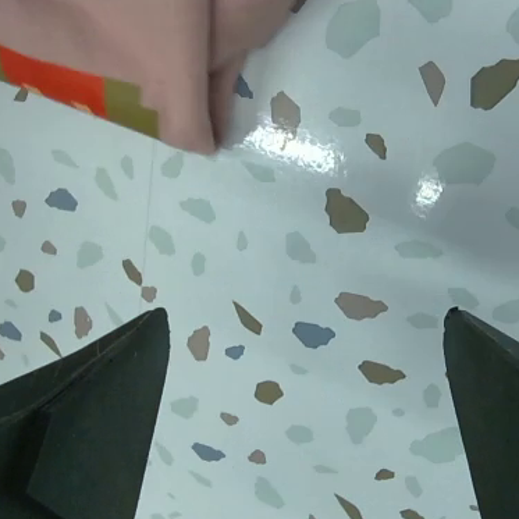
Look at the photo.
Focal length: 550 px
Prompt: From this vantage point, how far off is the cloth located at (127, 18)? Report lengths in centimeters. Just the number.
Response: 17.6

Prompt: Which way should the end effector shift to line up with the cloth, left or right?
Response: left

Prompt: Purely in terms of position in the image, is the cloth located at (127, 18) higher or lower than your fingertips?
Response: higher

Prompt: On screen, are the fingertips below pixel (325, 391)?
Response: no

